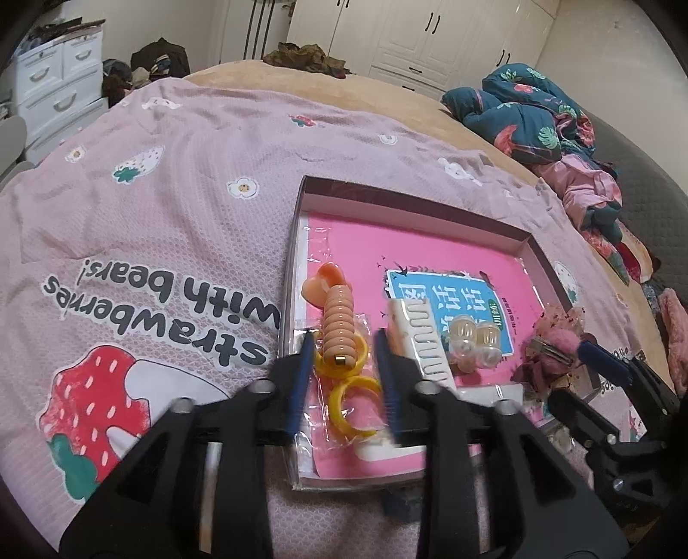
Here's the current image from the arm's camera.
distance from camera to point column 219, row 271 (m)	0.17
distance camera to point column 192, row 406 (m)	0.06
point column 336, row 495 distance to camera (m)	0.11
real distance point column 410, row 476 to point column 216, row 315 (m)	0.15
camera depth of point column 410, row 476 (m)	0.10
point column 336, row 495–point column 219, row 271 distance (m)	0.16
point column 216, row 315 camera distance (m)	0.16
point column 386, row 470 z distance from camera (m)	0.12
